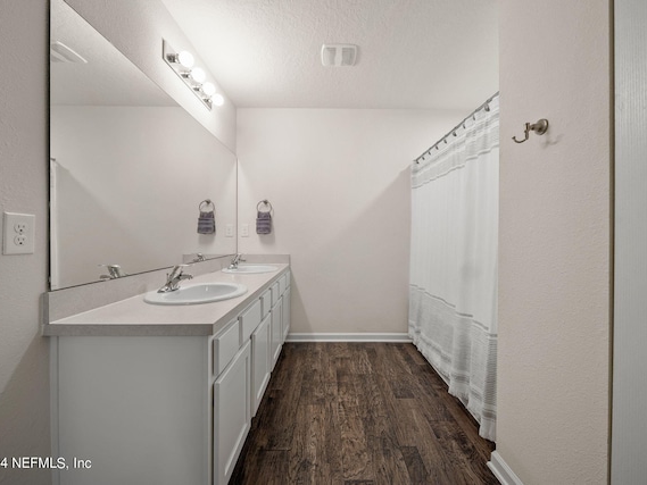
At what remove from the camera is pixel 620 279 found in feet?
2.31

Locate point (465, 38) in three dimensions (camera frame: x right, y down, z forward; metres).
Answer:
(0.91, -1.31, 1.89)

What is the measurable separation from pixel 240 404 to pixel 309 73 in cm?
226

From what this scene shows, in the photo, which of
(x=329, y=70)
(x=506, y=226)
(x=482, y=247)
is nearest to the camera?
(x=506, y=226)

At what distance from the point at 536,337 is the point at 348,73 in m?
2.15

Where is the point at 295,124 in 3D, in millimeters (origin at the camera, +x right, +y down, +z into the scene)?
(-275, -1162, 2937)

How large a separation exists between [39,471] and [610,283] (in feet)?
5.66

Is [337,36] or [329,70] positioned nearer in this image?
[337,36]

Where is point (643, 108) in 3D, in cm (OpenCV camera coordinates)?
(72, -30, 65)

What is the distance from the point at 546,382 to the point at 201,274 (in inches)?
79.2

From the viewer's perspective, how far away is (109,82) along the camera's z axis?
1260mm

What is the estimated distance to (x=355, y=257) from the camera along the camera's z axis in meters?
2.96

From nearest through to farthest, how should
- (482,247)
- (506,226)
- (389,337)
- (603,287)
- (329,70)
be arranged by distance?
(603,287)
(506,226)
(482,247)
(329,70)
(389,337)

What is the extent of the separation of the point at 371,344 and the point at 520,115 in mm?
2310

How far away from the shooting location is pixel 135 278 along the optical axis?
1.43 m

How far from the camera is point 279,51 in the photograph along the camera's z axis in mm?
2037

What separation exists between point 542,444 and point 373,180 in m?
2.36

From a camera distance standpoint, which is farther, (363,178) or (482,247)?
(363,178)

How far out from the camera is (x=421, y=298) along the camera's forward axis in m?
2.63

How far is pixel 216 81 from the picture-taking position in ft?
7.99

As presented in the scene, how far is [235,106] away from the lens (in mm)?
2907

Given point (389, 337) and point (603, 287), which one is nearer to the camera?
point (603, 287)

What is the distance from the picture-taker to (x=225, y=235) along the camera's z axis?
260 cm
